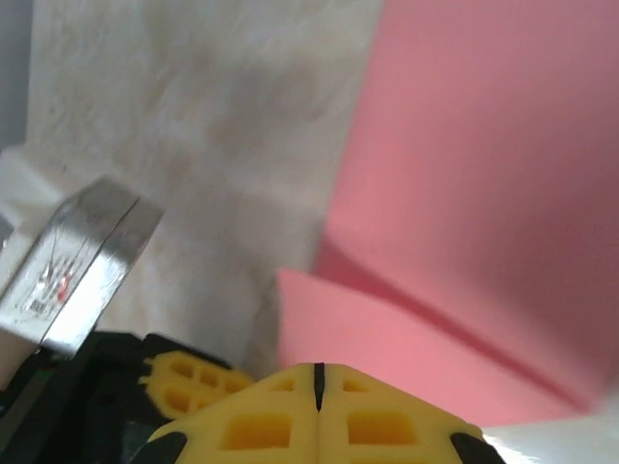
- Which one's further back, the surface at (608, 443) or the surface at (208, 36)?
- The surface at (208, 36).
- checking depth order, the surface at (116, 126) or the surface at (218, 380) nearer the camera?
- The surface at (218, 380).
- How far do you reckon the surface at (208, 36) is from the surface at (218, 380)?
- 170 mm.
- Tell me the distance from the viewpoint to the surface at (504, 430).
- 115 mm.
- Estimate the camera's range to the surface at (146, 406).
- 137 mm.
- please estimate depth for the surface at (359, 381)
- 81 mm.
